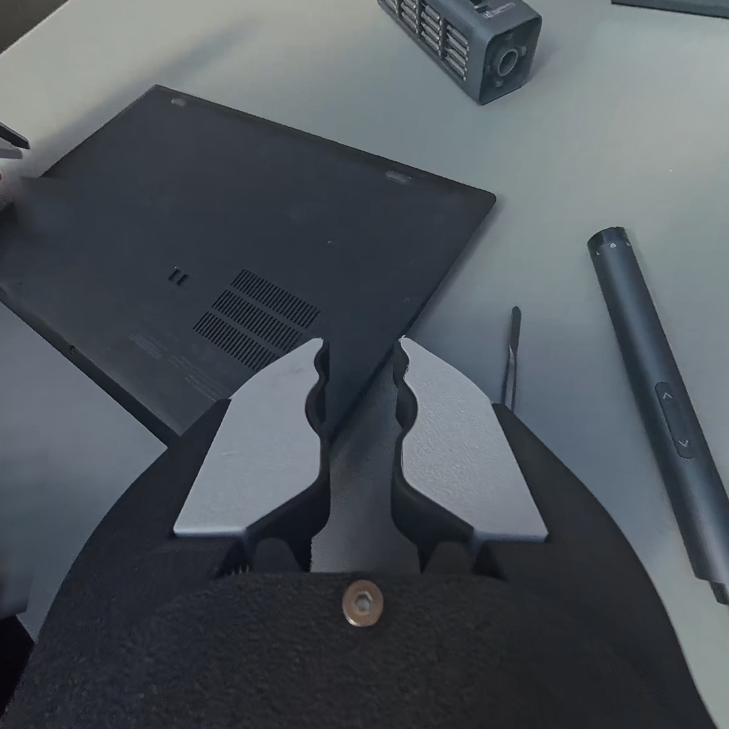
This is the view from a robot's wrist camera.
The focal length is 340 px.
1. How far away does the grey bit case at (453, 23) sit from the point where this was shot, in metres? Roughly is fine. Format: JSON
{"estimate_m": 0.23}
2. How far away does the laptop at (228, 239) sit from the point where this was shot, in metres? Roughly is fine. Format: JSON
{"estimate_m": 0.21}
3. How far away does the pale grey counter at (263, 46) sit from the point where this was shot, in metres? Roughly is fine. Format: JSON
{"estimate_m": 0.31}
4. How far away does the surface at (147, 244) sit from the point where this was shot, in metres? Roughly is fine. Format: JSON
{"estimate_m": 0.22}
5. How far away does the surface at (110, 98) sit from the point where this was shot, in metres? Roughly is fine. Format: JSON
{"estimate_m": 0.32}
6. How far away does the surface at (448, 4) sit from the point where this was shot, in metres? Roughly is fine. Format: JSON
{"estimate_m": 0.23}
